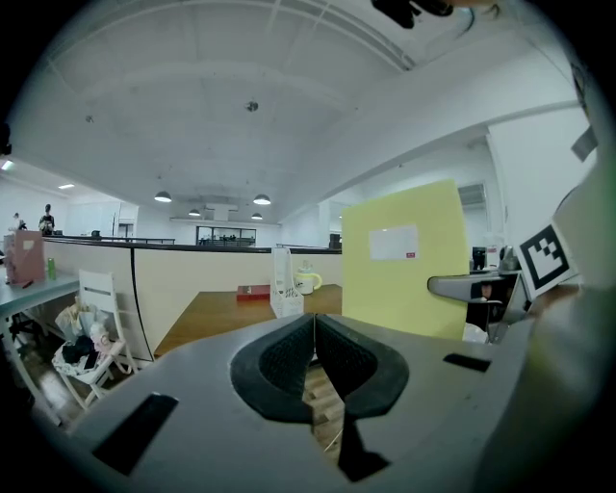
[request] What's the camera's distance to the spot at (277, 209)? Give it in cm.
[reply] 617 centimeters, roughly.
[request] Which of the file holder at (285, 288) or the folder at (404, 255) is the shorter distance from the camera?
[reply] Should be the folder.
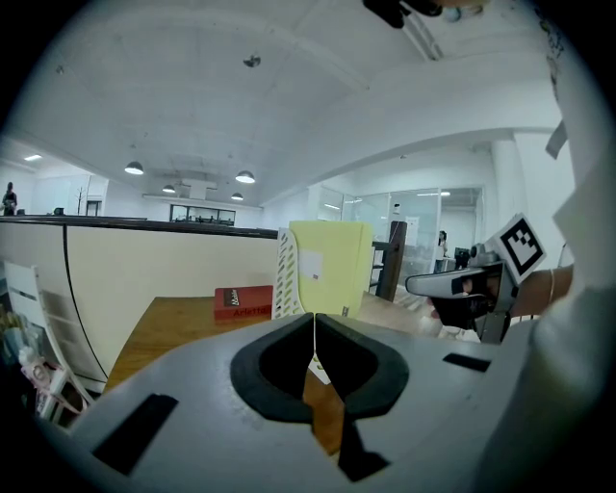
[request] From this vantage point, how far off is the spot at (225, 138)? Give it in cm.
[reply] 295 centimeters.
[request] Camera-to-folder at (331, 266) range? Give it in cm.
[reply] Looks like 25 centimeters.
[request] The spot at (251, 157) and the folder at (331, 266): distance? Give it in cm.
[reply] It comes to 490 centimeters.
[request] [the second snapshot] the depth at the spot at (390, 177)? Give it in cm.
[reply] About 334 centimeters.
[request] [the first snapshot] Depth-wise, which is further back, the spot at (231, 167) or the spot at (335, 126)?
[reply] The spot at (231, 167) is the farther one.
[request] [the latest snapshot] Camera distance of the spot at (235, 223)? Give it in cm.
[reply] 533 centimeters.
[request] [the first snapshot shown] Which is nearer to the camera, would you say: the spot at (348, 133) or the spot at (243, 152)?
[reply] I'd say the spot at (348, 133).
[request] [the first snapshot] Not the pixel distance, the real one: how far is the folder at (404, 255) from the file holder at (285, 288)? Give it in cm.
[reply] I'd say 60 centimeters.
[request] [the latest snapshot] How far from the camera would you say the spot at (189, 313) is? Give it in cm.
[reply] The camera is 37 centimeters from the spot at (189, 313).
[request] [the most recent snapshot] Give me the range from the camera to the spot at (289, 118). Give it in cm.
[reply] The camera is 247 centimeters from the spot at (289, 118).
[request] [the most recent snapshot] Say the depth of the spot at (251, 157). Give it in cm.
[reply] Roughly 389 centimeters from the viewpoint.
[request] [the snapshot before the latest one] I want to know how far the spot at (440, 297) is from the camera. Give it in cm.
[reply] 16 centimeters, roughly.
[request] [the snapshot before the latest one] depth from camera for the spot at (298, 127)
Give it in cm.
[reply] Depth: 254 centimeters.
